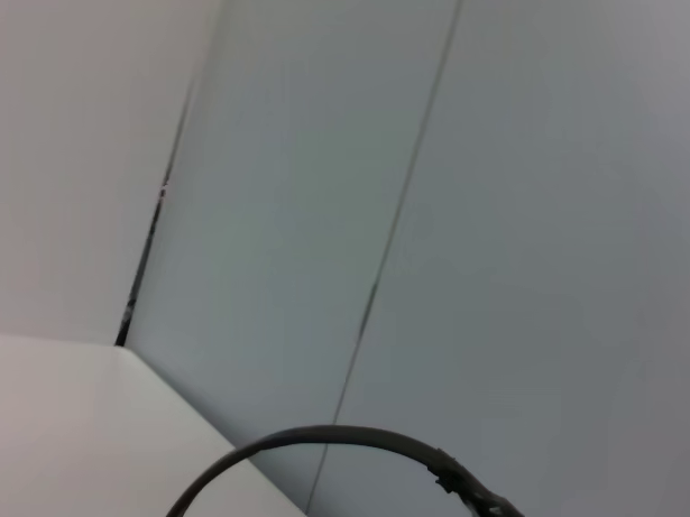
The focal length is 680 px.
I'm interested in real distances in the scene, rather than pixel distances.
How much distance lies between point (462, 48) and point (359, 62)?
12.1cm

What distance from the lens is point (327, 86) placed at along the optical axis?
656 mm

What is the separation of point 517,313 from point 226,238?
384mm

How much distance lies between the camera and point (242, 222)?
0.73 meters

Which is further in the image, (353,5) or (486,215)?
(353,5)

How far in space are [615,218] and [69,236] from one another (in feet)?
2.00

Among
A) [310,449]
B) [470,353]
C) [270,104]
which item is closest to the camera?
[470,353]

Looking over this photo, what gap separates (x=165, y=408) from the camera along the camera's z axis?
704 mm

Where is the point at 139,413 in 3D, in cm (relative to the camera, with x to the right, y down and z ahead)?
(-20.1, 15.2, 67.4)

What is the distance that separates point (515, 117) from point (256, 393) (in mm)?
359

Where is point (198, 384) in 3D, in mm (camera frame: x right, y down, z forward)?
(-159, 136, 740)

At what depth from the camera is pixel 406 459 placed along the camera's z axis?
0.51 metres

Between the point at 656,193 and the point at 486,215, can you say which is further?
the point at 486,215

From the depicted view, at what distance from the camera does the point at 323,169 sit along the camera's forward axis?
0.64 meters

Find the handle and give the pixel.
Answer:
(324, 440)

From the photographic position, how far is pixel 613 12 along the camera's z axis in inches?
17.30

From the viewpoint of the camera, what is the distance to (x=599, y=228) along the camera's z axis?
0.42 metres

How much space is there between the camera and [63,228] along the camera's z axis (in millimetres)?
783
